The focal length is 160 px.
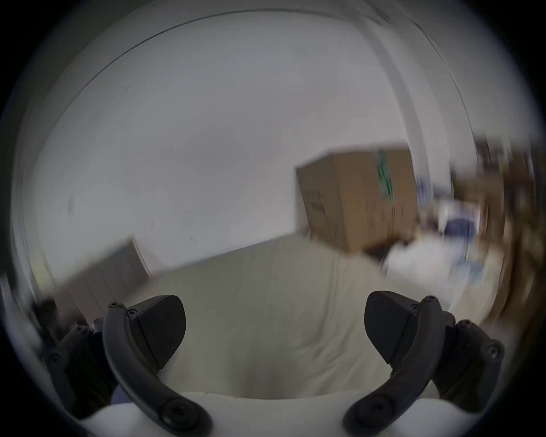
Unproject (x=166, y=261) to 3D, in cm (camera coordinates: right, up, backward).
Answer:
(-94.7, -38.0, -120.6)

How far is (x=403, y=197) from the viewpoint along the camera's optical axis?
64.6 centimetres

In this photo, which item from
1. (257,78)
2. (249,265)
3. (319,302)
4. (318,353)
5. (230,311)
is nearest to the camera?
(318,353)

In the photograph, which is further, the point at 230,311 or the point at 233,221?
the point at 233,221

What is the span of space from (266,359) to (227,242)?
39.50 inches

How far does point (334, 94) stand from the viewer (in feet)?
3.498

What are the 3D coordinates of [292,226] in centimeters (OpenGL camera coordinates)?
(15.7, -5.9, -126.4)

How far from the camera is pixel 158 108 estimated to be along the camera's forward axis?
947mm

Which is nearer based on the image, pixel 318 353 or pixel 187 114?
pixel 318 353

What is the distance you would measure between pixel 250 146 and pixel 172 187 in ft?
2.265

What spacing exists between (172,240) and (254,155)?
0.960 meters

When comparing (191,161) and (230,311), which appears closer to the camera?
(230,311)

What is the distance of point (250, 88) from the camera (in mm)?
1013

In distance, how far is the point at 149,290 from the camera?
81.0 centimetres

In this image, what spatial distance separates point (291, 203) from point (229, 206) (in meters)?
0.469

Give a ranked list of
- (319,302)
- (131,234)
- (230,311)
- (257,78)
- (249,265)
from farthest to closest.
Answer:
1. (131,234)
2. (257,78)
3. (249,265)
4. (230,311)
5. (319,302)

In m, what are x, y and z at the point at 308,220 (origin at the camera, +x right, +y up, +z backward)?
(0.283, -0.010, -1.252)

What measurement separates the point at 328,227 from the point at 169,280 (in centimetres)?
108.9

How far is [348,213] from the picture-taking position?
64.3cm

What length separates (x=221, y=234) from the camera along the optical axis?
121.7 cm

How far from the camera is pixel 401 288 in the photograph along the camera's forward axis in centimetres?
37.6

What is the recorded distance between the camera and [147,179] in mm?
1064

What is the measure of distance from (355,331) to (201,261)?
1131mm
